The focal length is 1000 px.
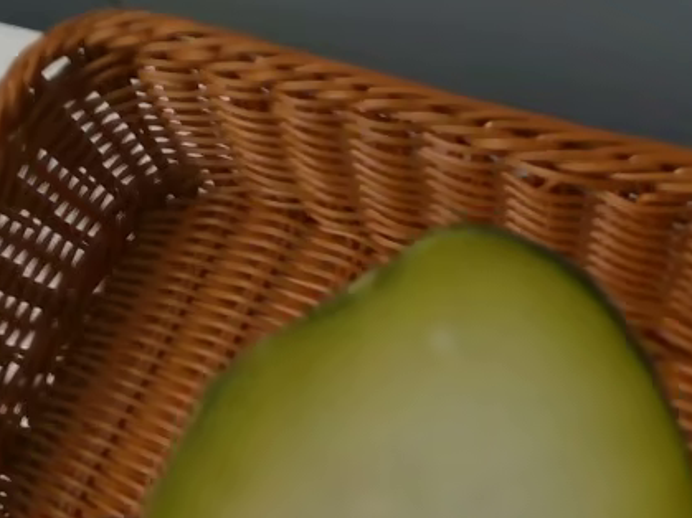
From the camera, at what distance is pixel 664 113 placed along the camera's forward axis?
45.8 centimetres

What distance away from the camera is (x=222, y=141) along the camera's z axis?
13.91 inches

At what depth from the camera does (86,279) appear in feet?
1.20

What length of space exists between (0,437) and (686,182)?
0.24 meters

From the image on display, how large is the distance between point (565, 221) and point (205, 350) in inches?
5.16

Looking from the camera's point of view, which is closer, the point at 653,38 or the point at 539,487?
the point at 539,487

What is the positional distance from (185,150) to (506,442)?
298 millimetres

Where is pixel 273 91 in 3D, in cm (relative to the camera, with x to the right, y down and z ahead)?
(-2.3, -5.4, 32.4)

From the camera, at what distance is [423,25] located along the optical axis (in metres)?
0.47

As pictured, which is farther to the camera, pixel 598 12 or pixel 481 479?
pixel 598 12

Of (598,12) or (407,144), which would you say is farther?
(598,12)

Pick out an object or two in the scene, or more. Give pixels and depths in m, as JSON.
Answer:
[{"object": "basket", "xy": [132, 263], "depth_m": 0.368}, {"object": "avocado", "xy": [461, 444], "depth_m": 0.080}]

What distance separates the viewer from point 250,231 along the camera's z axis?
36.1 cm

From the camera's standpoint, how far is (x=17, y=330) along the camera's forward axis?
0.35 metres

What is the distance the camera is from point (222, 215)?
36.8 cm

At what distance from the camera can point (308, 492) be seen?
8.3 cm

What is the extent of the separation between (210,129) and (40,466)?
12.9cm

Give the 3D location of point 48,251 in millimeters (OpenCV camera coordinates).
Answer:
(-103, -2, 354)
